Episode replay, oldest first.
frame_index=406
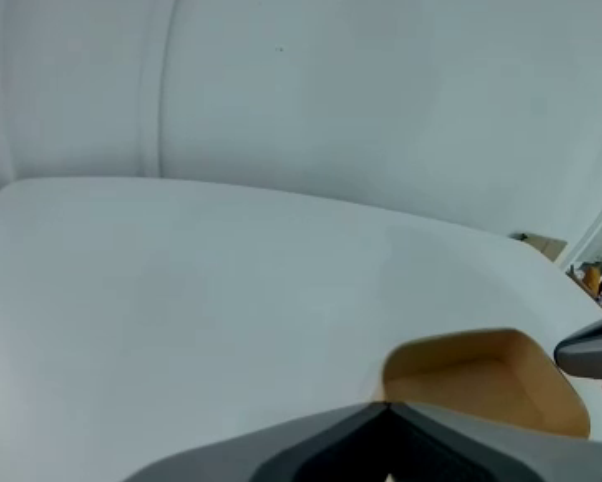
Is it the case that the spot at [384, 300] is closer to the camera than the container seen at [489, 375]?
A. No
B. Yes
A. No
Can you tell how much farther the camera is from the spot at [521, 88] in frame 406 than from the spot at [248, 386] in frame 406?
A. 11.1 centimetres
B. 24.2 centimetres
B. 24.2 centimetres
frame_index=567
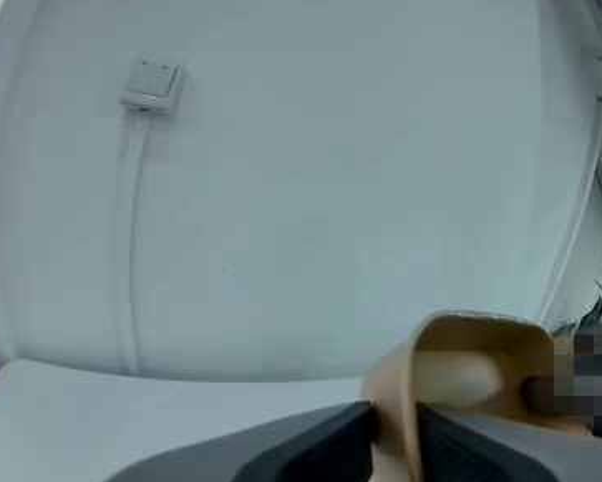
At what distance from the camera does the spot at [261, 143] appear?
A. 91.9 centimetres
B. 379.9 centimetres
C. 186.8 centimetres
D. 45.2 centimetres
D. 45.2 centimetres
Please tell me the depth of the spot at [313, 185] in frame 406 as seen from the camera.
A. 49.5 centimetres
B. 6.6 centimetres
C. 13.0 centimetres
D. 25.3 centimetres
A. 49.5 centimetres
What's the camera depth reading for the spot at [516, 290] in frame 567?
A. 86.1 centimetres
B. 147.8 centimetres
A. 86.1 centimetres
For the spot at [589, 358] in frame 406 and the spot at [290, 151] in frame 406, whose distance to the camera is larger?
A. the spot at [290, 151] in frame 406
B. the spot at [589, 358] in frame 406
A. the spot at [290, 151] in frame 406
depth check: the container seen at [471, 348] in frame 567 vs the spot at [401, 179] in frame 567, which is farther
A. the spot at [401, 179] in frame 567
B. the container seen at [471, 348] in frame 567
A. the spot at [401, 179] in frame 567
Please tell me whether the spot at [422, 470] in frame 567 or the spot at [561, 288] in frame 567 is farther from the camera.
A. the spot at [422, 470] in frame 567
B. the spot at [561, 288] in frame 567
B. the spot at [561, 288] in frame 567
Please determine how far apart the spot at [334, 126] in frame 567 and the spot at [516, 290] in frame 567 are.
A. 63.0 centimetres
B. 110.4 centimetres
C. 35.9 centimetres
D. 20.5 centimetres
B. 110.4 centimetres
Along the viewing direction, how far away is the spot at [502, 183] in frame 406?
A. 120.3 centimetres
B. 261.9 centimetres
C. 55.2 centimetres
C. 55.2 centimetres
